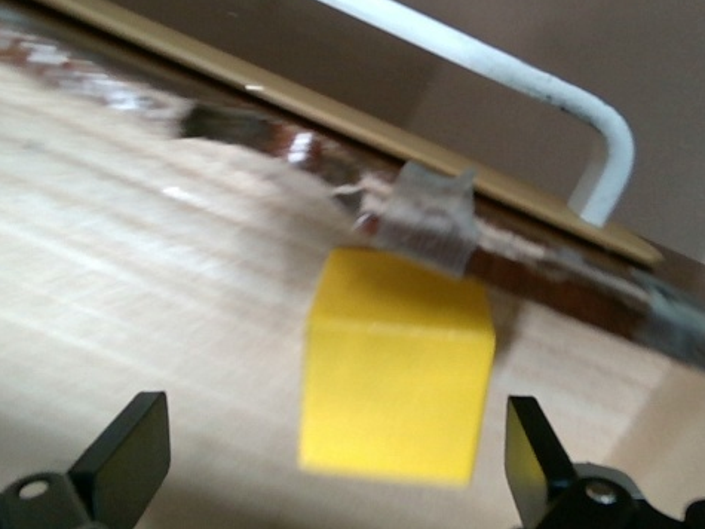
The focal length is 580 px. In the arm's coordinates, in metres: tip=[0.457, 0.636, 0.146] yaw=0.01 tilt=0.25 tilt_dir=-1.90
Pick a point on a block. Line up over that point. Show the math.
Block: pixel (401, 339)
Going straight down, the gripper lands at: (347, 386)
Error right in the picture ~ 0.016 m
Error up in the picture ~ 0.017 m
Picture right, in the arm's axes = (cos(yaw), sin(yaw)) = (cos(0.01), sin(0.01)) = (1.000, 0.010)
Picture up, in the arm's axes = (-sin(yaw), cos(yaw)) = (-0.010, 1.000)
Move = error right * picture right + error up * picture up = 0.016 * (1.000, 0.010) + 0.017 * (-0.010, 1.000) = (0.016, 0.017) m
Target = tip + move = (0.457, 0.636) + (0.016, 0.017) = (0.473, 0.653) m
Length of the move = sqrt(0.016**2 + 0.017**2) = 0.023 m
Lined up before the move (within 0.02 m)? 0.023 >= 0.02, so no
